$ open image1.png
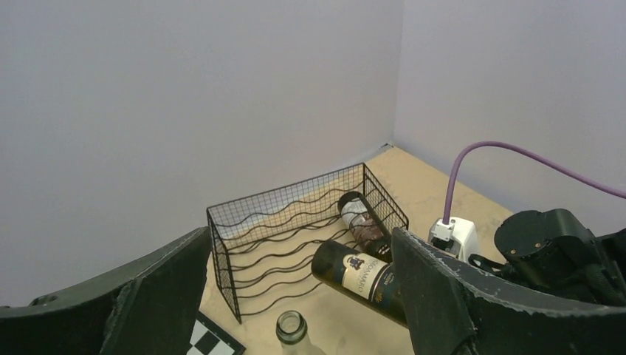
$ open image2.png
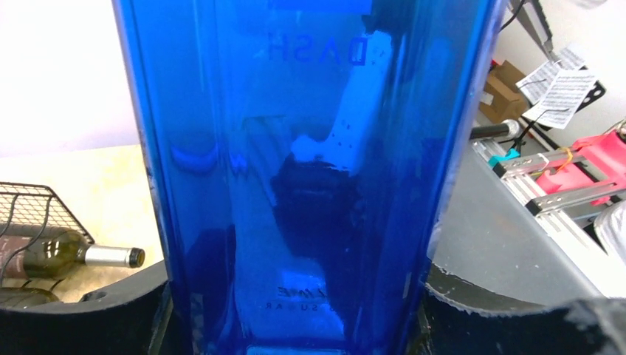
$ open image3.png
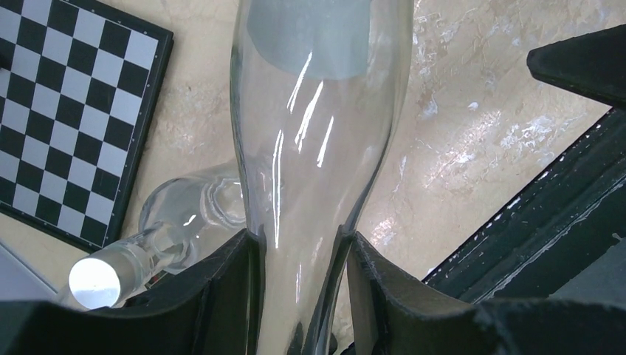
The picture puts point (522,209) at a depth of 36 cm.
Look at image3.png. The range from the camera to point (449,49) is 35 cm.
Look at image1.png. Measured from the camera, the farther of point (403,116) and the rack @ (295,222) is point (403,116).
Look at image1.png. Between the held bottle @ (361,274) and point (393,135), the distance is 69 cm.
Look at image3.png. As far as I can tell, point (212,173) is 38 cm from the camera.
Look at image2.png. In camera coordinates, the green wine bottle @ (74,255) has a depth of 44 cm.
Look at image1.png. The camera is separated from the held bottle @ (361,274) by 48 cm.
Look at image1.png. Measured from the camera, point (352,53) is 80 cm away.
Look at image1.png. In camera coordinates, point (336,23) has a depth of 73 cm.
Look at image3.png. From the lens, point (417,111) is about 36 cm away.
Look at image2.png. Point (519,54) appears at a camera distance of 229 cm.
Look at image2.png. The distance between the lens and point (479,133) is 82 cm.
